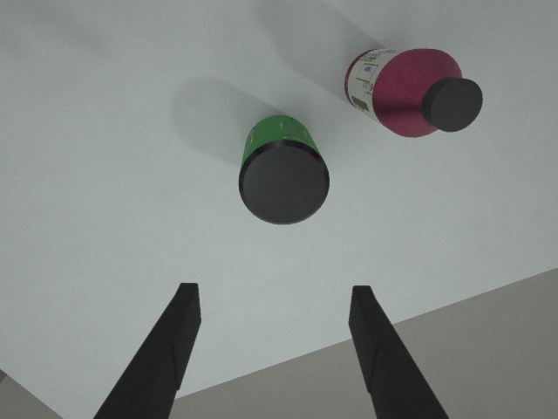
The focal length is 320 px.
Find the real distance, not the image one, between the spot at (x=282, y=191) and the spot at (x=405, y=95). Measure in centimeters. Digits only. 11.1
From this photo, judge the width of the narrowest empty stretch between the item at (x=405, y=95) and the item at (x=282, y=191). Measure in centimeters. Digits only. 5.1
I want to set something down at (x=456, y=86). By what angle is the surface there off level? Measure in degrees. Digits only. 0
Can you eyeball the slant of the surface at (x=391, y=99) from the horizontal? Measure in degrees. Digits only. 62
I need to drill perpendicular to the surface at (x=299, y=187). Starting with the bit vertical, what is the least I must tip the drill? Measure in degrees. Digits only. 0
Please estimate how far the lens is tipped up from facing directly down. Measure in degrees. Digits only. 26
